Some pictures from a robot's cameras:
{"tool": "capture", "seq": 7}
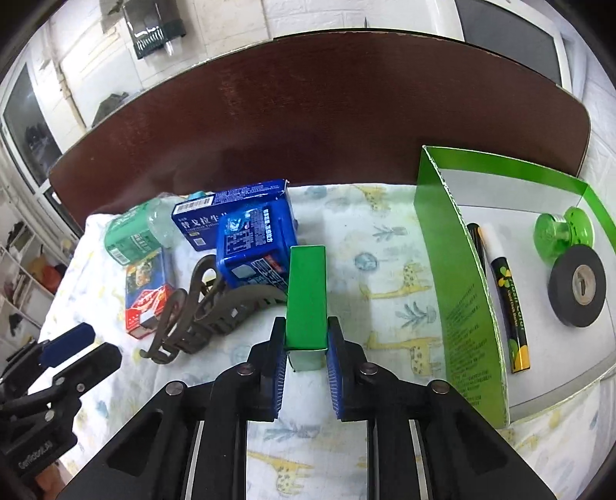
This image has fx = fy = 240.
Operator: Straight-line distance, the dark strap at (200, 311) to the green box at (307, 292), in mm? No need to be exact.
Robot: 82 millimetres.
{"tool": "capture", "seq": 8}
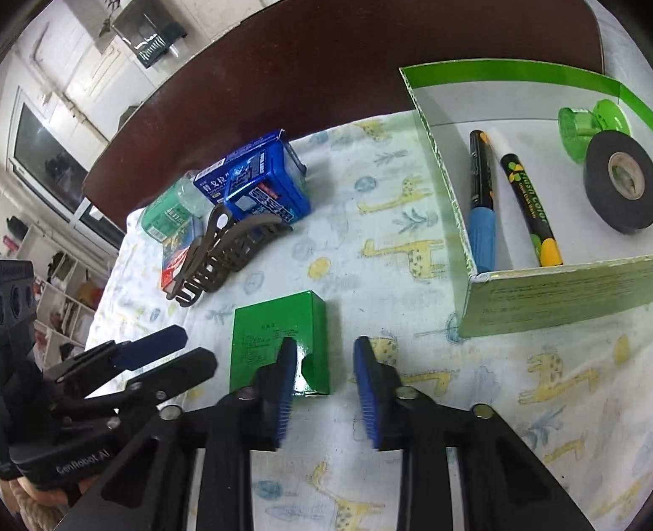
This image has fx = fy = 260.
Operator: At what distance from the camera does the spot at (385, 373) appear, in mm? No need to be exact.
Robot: 91 millimetres.
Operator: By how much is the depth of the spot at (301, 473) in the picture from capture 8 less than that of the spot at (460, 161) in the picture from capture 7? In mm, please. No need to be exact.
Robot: 60 millimetres.
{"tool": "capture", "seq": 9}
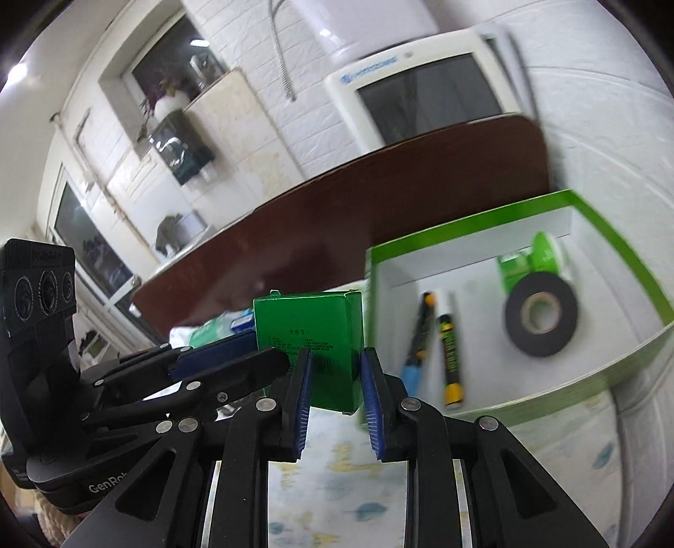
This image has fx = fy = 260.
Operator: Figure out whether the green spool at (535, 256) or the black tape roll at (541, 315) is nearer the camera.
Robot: The black tape roll.
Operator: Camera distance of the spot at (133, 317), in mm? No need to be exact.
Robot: 1758 millimetres.
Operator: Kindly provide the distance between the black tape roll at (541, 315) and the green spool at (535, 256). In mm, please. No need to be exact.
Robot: 62 millimetres.
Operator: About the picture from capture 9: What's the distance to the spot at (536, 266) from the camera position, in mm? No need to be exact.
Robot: 195 millimetres.
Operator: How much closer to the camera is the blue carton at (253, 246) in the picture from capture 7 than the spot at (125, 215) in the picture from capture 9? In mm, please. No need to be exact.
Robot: 797 millimetres.
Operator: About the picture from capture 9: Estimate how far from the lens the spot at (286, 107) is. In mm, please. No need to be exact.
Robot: 643 millimetres.
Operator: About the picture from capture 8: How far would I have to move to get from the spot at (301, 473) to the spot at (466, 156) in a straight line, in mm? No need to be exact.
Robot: 256 millimetres.
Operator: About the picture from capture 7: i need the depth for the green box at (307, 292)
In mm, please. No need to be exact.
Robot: 121 millimetres.
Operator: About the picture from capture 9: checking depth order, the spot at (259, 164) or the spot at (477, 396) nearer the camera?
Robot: The spot at (477, 396).
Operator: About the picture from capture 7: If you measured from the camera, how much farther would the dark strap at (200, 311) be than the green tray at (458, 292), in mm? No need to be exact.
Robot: 28 millimetres.
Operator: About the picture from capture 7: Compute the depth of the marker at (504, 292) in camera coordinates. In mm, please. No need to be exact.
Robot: 138 millimetres.
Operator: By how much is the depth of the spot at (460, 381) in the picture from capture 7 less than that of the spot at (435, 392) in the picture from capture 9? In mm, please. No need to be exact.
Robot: 106 millimetres.
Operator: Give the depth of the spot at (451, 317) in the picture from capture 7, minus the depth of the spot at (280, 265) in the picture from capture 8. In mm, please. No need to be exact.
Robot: -69 millimetres.
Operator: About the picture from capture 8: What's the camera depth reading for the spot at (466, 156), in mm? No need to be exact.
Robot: 181 millimetres.
